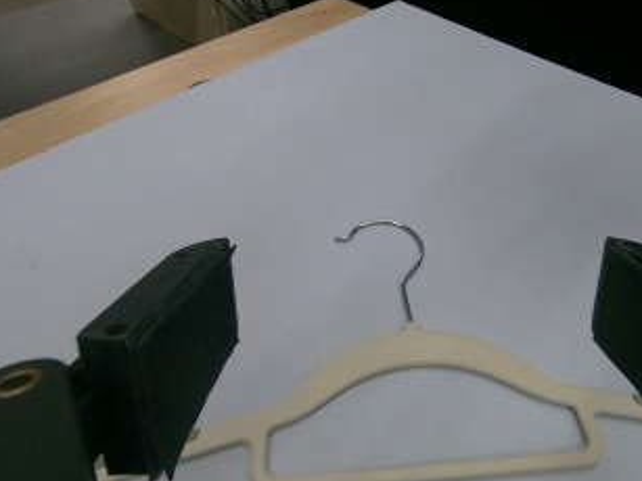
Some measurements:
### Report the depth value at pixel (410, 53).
433 mm

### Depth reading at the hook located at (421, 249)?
270 mm

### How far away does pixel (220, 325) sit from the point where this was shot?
91 mm

